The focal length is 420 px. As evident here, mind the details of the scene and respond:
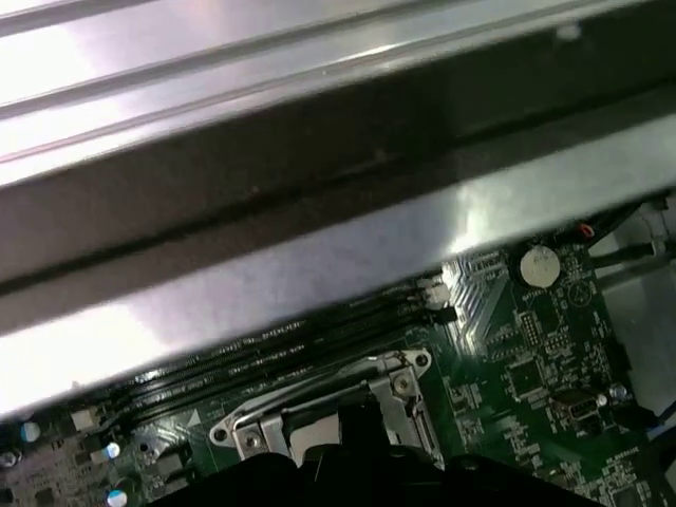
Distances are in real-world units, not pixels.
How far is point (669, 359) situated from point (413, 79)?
25.9cm

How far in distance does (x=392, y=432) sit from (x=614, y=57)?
16.9 cm

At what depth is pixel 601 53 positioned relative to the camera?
0.040 m

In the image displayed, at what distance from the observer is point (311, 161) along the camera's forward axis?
0.119 ft

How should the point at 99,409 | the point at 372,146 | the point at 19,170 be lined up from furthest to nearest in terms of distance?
the point at 19,170
the point at 99,409
the point at 372,146

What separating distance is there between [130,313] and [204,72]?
0.641ft

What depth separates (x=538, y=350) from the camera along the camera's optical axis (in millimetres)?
197

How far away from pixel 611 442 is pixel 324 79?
0.226m

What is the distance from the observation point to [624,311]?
218 millimetres

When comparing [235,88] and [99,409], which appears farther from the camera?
[235,88]

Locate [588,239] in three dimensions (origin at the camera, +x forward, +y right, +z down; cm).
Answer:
(21.0, 12.8, -0.9)

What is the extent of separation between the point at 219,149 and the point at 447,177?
2.1cm

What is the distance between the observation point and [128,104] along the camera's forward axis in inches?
7.74

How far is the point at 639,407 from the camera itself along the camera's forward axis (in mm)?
196

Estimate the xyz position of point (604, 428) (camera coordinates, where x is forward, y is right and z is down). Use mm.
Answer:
(200, 130, 82)

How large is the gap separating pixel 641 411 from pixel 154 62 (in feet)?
0.927

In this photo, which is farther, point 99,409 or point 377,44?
point 377,44

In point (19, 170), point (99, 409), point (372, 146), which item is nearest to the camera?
point (372, 146)

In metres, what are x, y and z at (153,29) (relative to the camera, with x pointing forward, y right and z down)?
(0.199, -0.087, -0.110)

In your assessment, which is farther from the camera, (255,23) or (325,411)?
(255,23)

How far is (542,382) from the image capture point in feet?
0.647

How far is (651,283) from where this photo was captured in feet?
0.724

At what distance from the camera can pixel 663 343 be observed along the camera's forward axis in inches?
8.65
